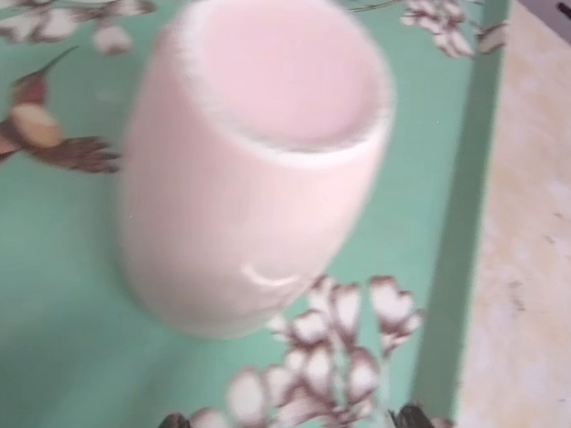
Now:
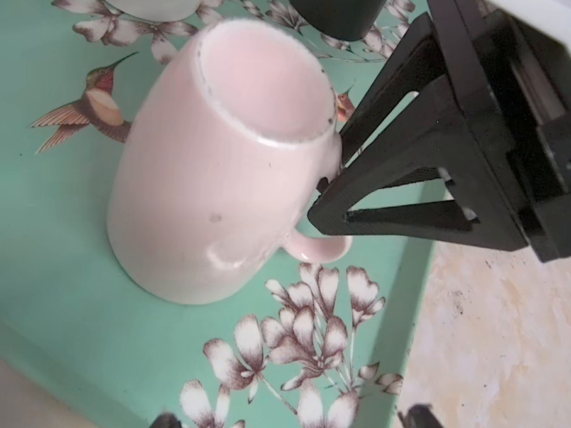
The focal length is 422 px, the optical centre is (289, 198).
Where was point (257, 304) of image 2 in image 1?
[255, 351]
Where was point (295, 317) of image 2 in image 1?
[306, 358]
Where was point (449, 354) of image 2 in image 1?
[512, 366]
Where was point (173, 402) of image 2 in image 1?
out of view
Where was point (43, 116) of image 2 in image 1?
out of view
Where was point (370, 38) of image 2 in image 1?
out of view
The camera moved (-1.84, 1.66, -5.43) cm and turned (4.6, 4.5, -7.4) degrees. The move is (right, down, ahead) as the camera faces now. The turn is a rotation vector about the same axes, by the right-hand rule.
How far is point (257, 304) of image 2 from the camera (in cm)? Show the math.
In image 1: (255, 351)
Lens distortion: small, but non-square pixels can throw off triangulation
Depth by eye ≈ 21.6 cm
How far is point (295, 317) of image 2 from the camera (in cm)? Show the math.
In image 1: (306, 358)
Lens distortion: small, but non-square pixels can throw off triangulation
Depth by eye ≈ 22.3 cm
